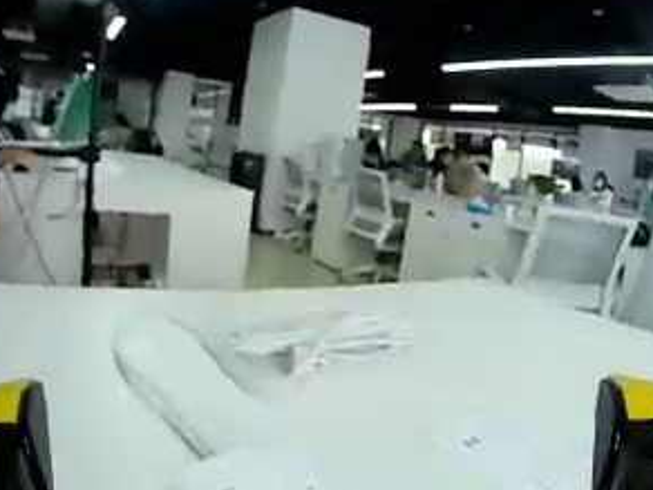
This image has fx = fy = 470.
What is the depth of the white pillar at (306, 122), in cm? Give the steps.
Real size ≈ 132.4 cm
Opposite edges: (242, 114), (357, 129)
Size in pixels = sqrt((357 - 242)^2 + (129 - 114)^2) = 116 px
Depth = focal length * real size / size in pixels = 470 * 132.4 / 116 = 536.4 cm
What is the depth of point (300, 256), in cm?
424.4
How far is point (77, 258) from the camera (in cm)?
179.1
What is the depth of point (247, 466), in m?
0.272
